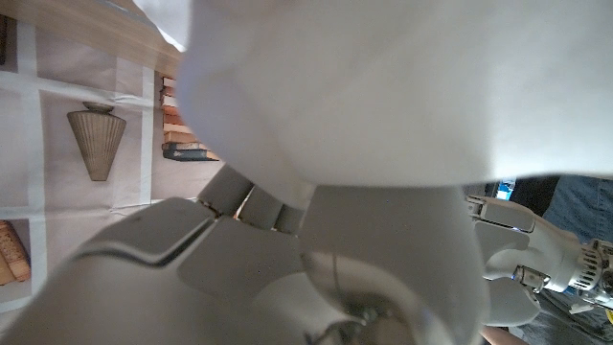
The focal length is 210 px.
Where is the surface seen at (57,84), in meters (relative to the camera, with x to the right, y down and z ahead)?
(-0.416, -0.145, 0.351)

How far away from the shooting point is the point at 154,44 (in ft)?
0.912

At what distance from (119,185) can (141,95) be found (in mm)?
173

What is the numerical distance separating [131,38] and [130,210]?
32.1 cm

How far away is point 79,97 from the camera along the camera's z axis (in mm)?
369

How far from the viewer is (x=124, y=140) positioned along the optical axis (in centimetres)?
42.1

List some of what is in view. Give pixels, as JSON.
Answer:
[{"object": "cloth", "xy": [383, 86]}]

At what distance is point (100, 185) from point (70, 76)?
0.179 m

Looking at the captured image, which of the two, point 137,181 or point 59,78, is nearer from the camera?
point 59,78

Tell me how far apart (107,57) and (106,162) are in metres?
0.176

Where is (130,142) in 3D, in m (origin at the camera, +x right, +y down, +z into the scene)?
(-0.361, -0.070, 0.427)

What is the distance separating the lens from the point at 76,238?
1.333 feet

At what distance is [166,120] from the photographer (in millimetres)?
457

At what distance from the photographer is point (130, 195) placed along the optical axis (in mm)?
444

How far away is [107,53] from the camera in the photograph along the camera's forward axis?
1.233ft

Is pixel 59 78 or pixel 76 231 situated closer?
pixel 59 78

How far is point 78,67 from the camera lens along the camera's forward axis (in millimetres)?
360

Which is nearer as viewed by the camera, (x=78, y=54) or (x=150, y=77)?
(x=78, y=54)
